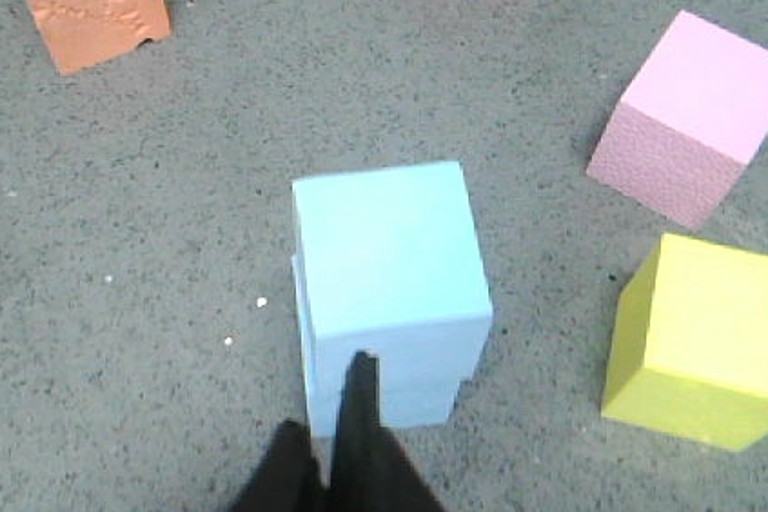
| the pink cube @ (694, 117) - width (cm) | 5.9 |
